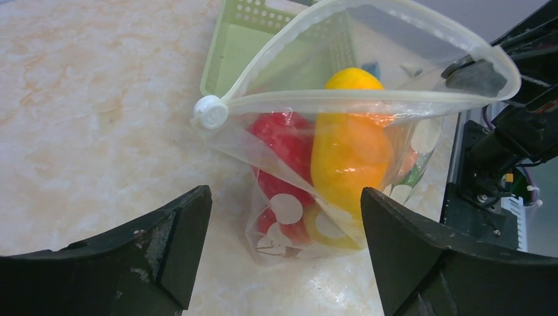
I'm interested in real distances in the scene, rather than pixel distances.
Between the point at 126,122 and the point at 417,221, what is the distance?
365 mm

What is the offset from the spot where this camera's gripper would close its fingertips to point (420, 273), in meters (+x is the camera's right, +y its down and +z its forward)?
(0.040, 0.015, -0.066)

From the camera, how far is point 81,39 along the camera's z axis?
41.7cm

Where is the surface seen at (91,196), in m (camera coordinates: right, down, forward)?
(-0.204, 0.041, 0.299)

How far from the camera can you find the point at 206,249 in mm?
299

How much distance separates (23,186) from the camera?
28.6 centimetres

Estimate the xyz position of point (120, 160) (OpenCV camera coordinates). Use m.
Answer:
(-0.190, 0.002, 0.329)

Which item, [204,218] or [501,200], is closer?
[204,218]

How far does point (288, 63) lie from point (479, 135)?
374 mm

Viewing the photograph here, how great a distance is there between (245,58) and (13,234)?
37.9 centimetres

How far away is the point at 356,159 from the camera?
0.188 metres

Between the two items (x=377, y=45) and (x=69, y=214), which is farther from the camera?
(x=377, y=45)

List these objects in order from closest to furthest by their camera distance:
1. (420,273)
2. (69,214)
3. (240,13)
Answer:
(420,273), (69,214), (240,13)

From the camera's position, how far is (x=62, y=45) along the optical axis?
40.2cm

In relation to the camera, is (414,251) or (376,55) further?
(376,55)

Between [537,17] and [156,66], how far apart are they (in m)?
0.437

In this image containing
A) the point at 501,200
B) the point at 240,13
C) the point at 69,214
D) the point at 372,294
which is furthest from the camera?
the point at 240,13

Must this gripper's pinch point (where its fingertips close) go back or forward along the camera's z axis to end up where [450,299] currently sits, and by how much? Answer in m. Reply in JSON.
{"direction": "back", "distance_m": 0.081}

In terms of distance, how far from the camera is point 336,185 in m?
0.194

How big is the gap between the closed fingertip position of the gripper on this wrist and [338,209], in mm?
70

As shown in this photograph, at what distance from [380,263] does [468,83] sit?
0.561 ft

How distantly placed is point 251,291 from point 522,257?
26.6 centimetres

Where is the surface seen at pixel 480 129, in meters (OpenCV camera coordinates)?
(0.370, -0.054, 0.530)

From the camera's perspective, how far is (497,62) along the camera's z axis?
202 mm

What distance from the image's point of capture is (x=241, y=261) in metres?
0.302

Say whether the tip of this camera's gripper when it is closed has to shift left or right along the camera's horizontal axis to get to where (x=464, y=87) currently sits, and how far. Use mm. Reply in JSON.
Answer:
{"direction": "right", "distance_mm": 139}

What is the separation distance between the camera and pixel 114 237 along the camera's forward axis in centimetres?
8.2
